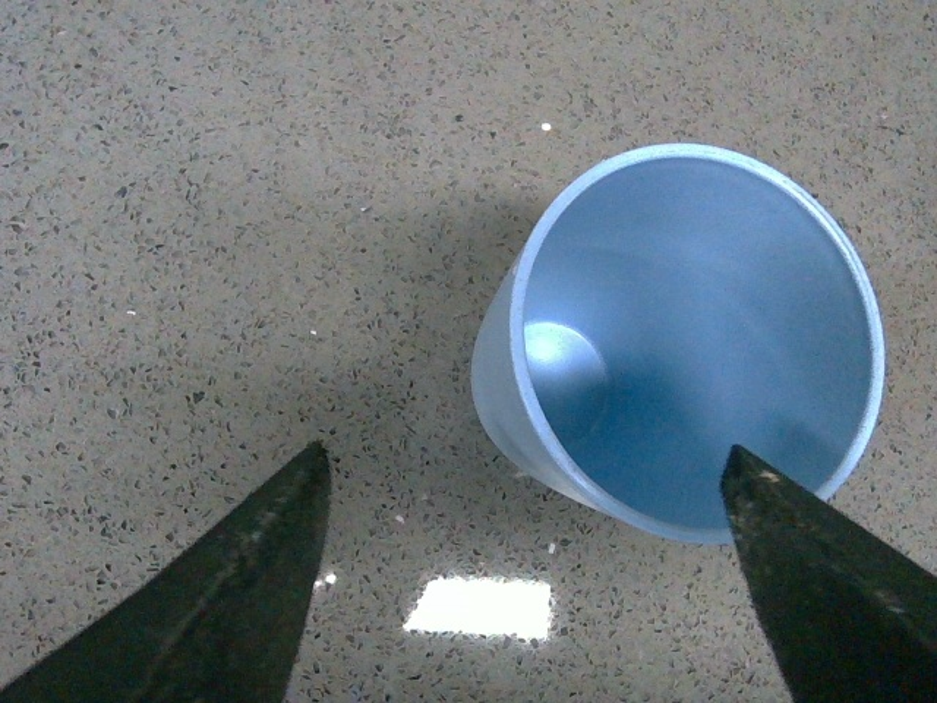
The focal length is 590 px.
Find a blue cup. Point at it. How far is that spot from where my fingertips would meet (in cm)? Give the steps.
Where the fingertips would meet: pixel (526, 467), depth ≈ 10.2 cm
Blue cup: pixel (688, 337), depth ≈ 16.6 cm
Ahead = object depth - fingertip depth = 16.6 - 10.2 = 6.4 cm
Right of the fingertips ≈ 5.3 cm
Down from the fingertips ≈ -2.5 cm
Total distance = sqrt(ahead^2 + right^2 + down^2) = sqrt(6.4^2 + 5.3^2 + (-2.5)^2) = 8.7 cm
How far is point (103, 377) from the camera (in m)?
0.185
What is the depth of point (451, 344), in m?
0.207
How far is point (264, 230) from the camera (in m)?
0.202
